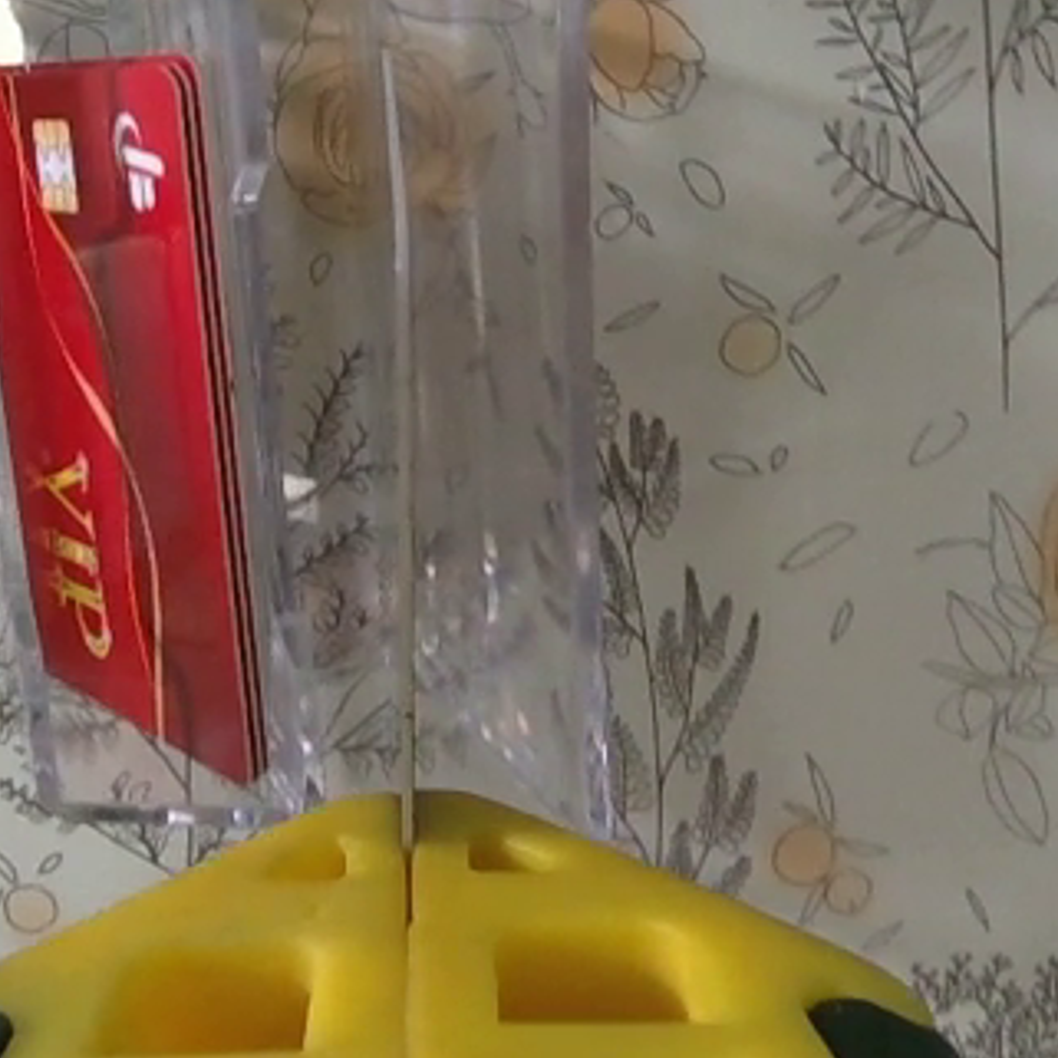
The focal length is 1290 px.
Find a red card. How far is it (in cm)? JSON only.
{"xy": [84, 149], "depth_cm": 14.6}
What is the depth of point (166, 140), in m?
0.136
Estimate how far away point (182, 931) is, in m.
0.071
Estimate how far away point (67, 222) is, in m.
0.150
